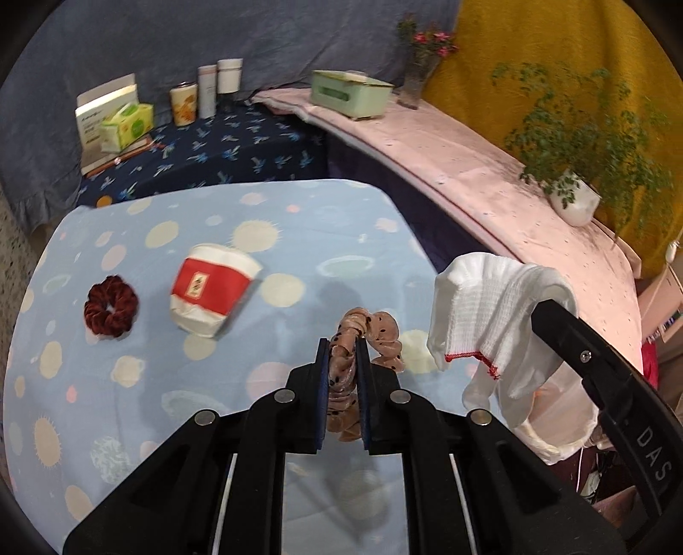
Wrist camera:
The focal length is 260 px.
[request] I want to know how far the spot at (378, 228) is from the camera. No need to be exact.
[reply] 38 centimetres.
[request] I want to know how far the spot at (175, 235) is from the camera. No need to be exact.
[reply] 30 centimetres.
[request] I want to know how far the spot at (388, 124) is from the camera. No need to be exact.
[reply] 64 centimetres.
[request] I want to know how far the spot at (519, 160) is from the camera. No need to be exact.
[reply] 79 centimetres.
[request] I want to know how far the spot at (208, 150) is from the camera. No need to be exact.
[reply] 52 centimetres.
